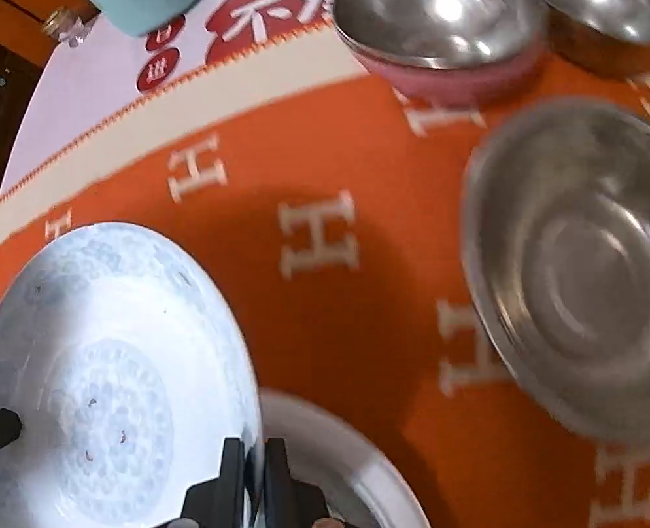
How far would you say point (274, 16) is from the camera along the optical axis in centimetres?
31.1

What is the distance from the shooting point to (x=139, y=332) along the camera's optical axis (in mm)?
147

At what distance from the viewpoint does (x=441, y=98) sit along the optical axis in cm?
20.1

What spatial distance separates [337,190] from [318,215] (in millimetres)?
19

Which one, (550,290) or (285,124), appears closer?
(550,290)

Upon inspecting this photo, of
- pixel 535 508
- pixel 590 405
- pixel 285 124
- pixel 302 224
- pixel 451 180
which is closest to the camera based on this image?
pixel 590 405

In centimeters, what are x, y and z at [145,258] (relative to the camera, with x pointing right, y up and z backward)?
(-6.7, 0.4, -14.1)

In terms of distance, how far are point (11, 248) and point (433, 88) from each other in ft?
1.459

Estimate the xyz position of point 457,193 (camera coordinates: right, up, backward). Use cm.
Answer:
(7.3, 4.0, -21.0)

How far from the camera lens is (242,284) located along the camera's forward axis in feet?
0.769

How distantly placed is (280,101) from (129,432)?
9.22 inches

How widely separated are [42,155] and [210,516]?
19.08 inches

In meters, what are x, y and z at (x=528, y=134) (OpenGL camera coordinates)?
(0.094, 0.062, -0.160)

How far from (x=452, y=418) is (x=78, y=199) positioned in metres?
0.355

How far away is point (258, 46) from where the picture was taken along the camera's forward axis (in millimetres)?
302

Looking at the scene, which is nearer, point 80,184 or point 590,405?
point 590,405

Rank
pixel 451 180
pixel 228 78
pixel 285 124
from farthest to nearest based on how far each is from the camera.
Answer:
pixel 228 78 > pixel 285 124 > pixel 451 180

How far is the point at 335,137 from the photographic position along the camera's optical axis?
0.806 feet

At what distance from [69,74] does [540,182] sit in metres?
0.572

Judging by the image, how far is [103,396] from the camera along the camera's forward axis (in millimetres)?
146

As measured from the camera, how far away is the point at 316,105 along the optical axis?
259 mm

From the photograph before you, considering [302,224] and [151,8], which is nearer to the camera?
[302,224]

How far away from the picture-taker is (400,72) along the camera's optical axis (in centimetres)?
18.1
